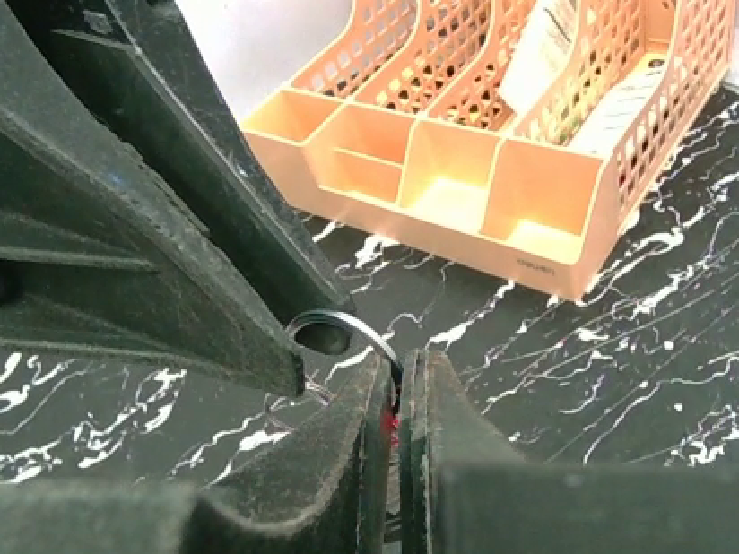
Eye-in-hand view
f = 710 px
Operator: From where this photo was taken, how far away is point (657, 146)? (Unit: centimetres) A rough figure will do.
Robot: 55 cm.
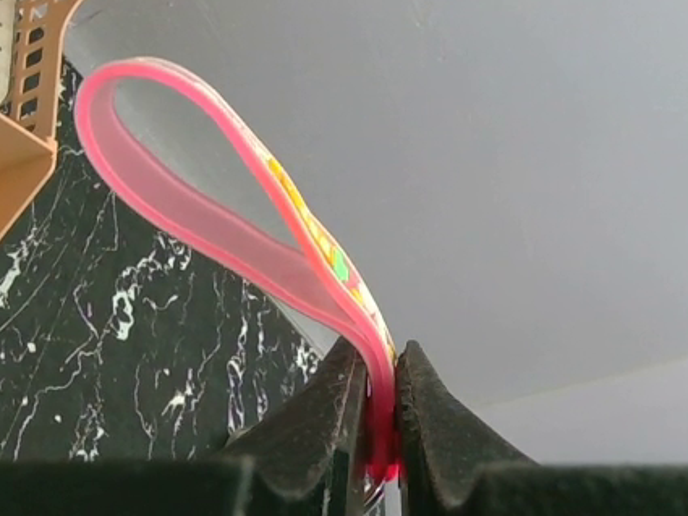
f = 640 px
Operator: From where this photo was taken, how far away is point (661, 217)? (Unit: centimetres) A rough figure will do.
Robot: 71 cm.
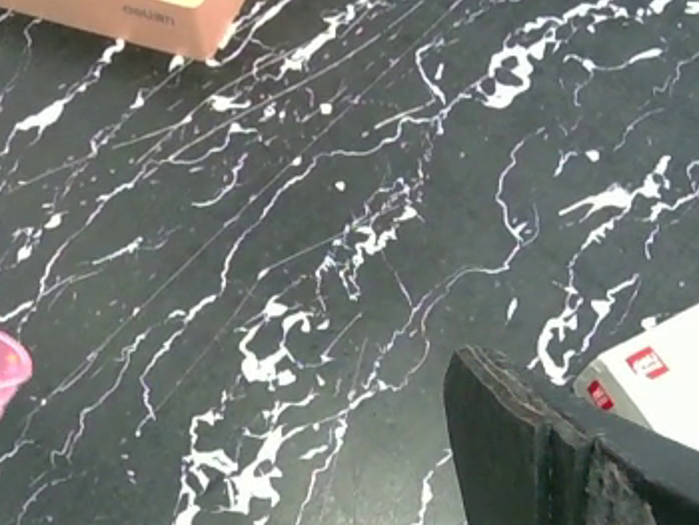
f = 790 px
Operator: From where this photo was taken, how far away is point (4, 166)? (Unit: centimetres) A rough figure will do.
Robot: 40 cm.
